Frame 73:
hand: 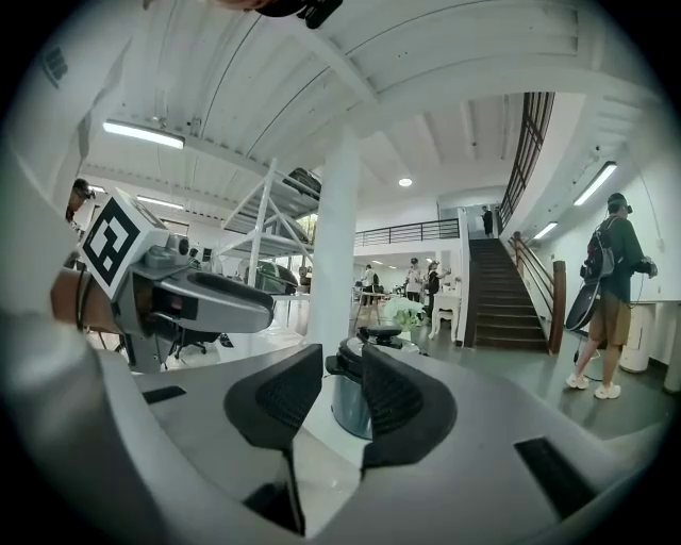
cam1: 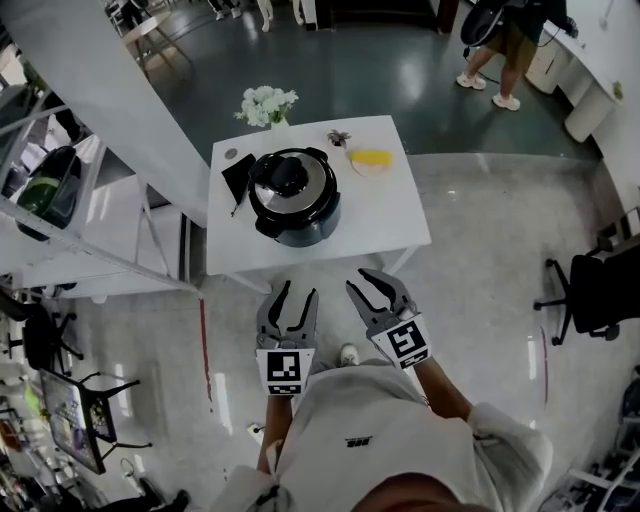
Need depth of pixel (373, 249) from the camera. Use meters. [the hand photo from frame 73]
7.72 m from the camera.
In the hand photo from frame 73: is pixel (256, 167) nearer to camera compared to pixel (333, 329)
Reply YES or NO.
NO
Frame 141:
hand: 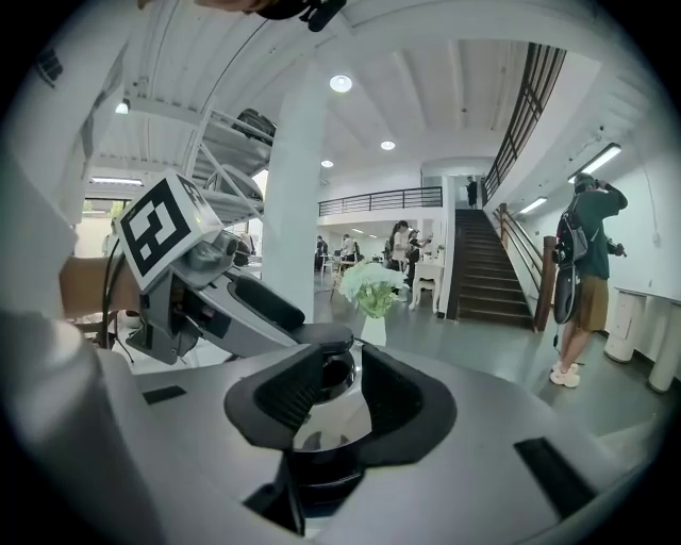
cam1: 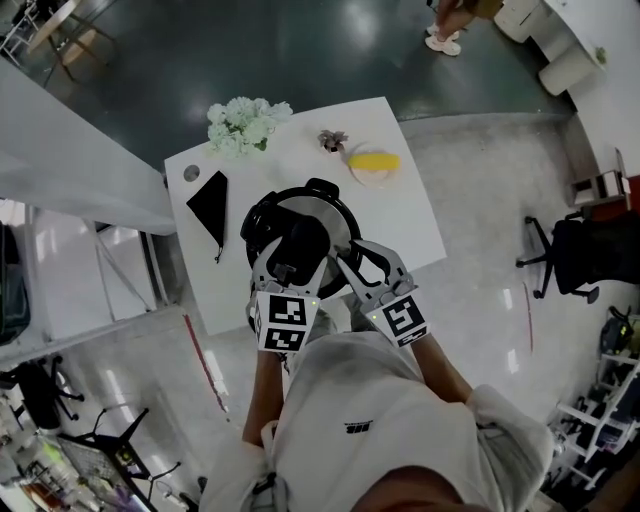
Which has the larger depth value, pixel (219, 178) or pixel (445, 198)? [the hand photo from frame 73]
Pixel (445, 198), it's more distant.
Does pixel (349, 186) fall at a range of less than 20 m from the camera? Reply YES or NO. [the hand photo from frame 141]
YES
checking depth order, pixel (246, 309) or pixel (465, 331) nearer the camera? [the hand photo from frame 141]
Pixel (246, 309) is closest.
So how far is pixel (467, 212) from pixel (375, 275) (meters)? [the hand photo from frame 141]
Close to 6.36 m.
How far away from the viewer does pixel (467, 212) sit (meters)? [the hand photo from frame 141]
Close to 4.65 m.
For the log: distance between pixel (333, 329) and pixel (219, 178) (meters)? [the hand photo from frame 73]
I'd say 3.55 m.
